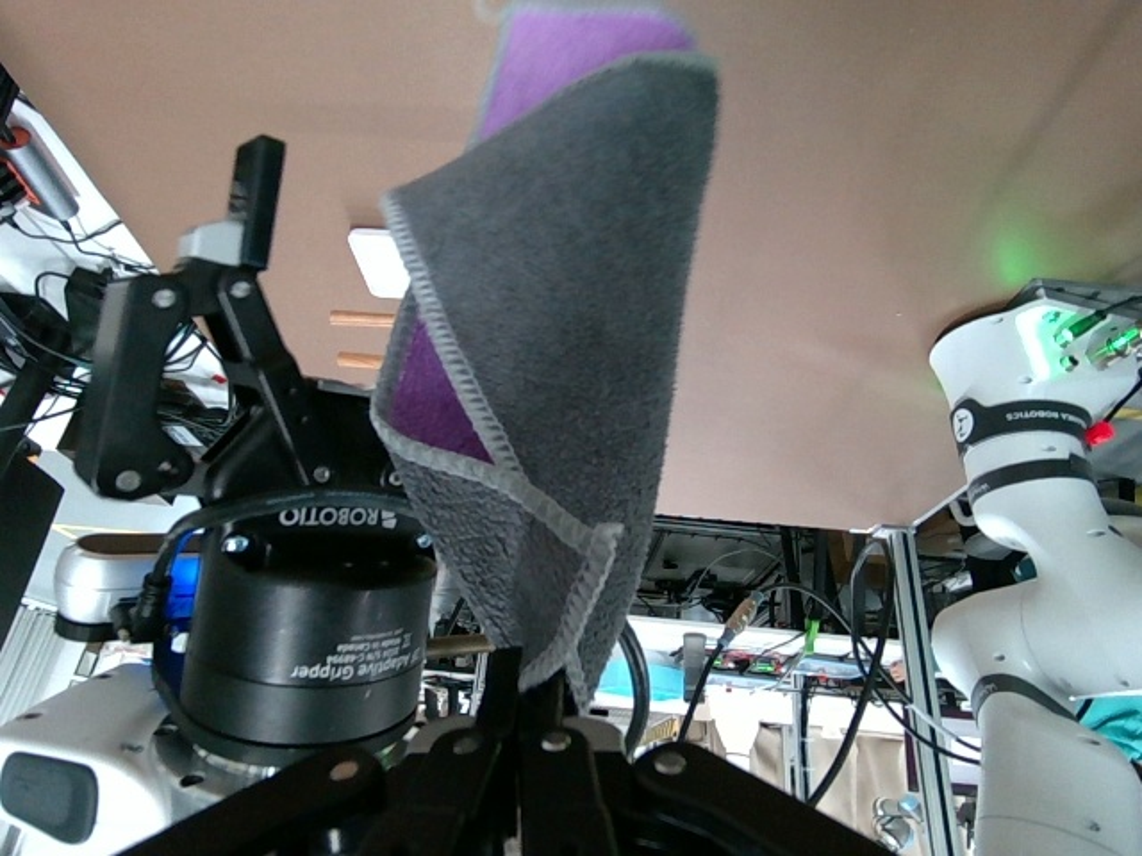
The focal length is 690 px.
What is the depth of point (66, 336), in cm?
94.2
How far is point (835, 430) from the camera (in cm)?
99.7
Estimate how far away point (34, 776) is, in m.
0.23
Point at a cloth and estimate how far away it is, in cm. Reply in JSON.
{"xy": [525, 384], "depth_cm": 15.9}
